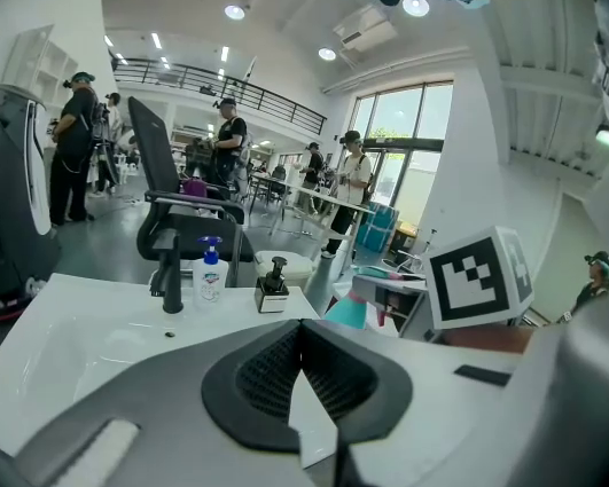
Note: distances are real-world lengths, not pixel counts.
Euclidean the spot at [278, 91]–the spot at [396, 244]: 5.7 m
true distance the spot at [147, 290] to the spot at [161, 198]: 0.3 m
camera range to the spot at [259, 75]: 3.9 m
